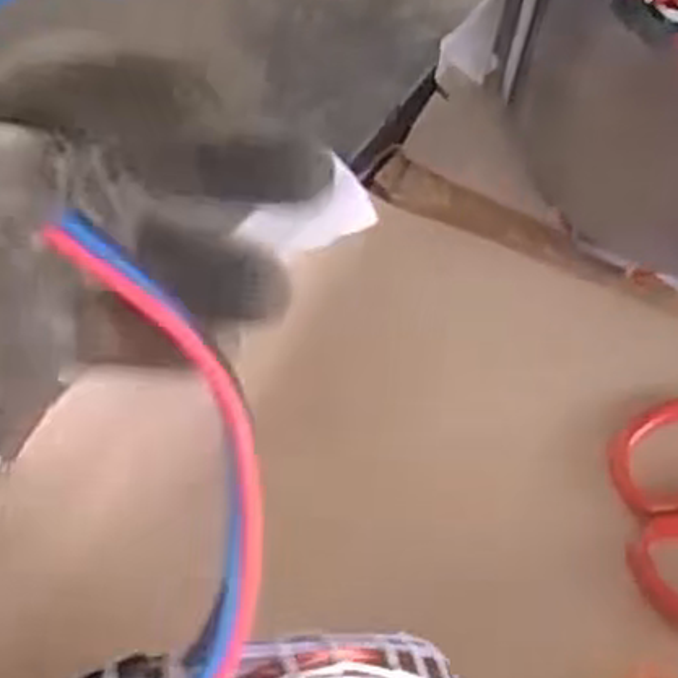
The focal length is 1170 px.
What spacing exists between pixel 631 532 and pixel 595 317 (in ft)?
0.286

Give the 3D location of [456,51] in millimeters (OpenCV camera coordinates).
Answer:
(49, -120, 487)

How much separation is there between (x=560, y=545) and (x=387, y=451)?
0.070 m

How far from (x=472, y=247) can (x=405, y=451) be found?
92 millimetres

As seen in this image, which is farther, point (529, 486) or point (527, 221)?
point (527, 221)

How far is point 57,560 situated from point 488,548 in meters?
0.149

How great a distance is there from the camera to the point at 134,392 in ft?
1.307

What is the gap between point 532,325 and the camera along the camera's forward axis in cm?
44.8

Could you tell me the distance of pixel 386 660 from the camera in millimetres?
263

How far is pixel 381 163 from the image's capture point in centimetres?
48.1

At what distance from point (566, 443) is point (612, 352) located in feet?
0.143

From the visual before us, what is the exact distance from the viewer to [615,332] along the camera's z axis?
454 millimetres

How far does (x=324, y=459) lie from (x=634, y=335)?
131mm

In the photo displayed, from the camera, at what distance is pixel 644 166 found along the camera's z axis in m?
0.413

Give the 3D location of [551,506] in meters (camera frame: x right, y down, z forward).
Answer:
(0.076, 0.060, 0.420)

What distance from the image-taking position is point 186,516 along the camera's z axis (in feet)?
1.292

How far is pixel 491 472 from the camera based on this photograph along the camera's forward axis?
0.426 metres

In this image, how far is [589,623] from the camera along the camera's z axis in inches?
15.84

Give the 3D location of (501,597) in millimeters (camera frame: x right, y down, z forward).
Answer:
(57, 90, 408)
